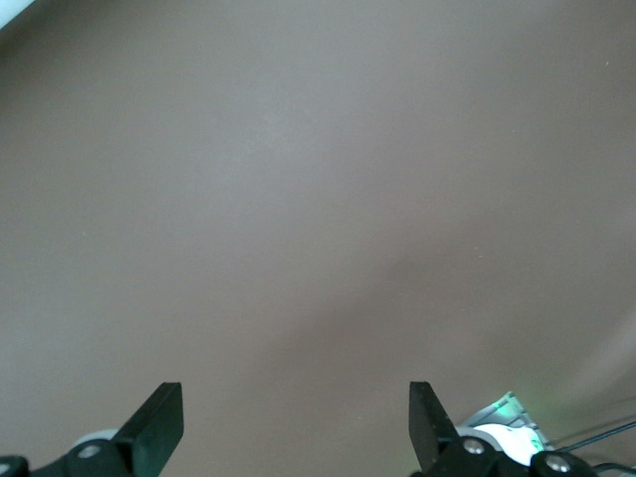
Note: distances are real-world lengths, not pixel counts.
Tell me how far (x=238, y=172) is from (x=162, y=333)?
0.943 feet

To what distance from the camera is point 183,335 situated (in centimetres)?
62.3

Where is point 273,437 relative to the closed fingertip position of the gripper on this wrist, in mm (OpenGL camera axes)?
(-70, -269, -487)

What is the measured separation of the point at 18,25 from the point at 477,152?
70.3 cm

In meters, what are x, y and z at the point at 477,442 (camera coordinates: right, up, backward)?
(0.042, -0.054, -0.103)

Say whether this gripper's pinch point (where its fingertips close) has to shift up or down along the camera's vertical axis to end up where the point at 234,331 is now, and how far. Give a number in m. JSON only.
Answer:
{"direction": "down", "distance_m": 0.081}

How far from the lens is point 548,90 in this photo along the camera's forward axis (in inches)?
23.22

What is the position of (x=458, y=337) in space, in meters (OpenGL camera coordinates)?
(0.228, -0.157, -0.638)

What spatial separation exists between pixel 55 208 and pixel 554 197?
784mm

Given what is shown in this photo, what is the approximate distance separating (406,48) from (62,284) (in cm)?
64.9

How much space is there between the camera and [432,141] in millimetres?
595

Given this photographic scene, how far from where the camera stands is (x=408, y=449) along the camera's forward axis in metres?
0.66

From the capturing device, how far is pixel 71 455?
0.338 feet

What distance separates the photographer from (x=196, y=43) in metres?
0.56

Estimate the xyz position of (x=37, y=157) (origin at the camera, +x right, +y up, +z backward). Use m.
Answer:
(-0.430, 0.129, -0.579)

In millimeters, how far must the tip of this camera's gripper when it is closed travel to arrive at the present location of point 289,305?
461

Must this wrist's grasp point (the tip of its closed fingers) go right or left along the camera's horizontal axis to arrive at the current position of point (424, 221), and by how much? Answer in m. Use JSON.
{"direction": "right", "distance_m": 0.175}

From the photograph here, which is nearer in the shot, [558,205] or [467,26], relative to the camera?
[467,26]

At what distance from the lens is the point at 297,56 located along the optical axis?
1.874 feet

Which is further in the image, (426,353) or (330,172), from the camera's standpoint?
(426,353)

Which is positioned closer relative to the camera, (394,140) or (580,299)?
(394,140)

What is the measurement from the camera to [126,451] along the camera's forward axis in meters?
0.11

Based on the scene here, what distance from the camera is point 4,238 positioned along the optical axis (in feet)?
1.95

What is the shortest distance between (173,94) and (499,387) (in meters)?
0.71

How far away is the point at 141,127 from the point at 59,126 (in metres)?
0.12
